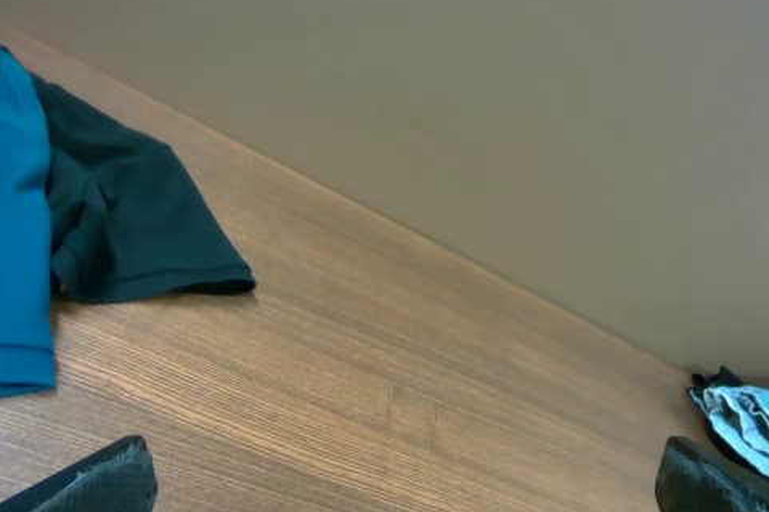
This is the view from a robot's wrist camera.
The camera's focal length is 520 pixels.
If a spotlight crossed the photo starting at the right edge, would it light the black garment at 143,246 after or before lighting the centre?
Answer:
after
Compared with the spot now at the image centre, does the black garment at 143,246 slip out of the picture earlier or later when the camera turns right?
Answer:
earlier
